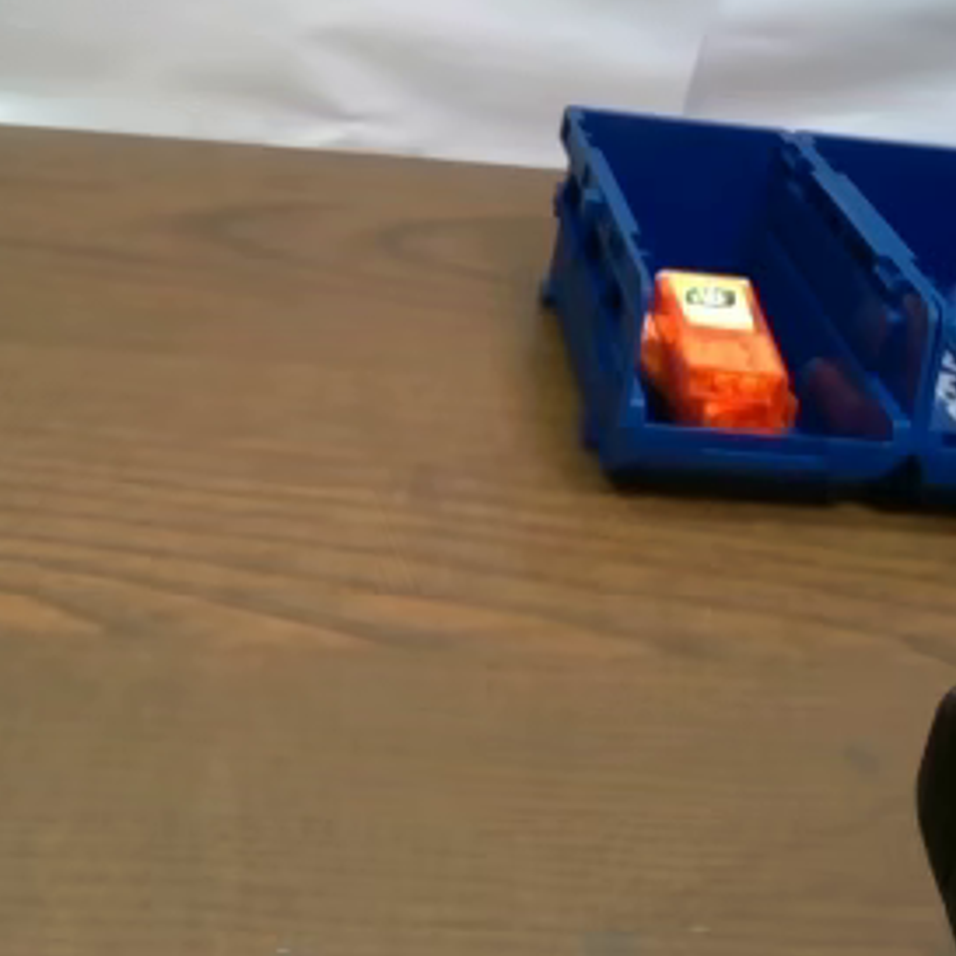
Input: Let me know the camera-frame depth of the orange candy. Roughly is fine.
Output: 39 cm.
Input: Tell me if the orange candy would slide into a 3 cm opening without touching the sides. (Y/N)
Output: N.
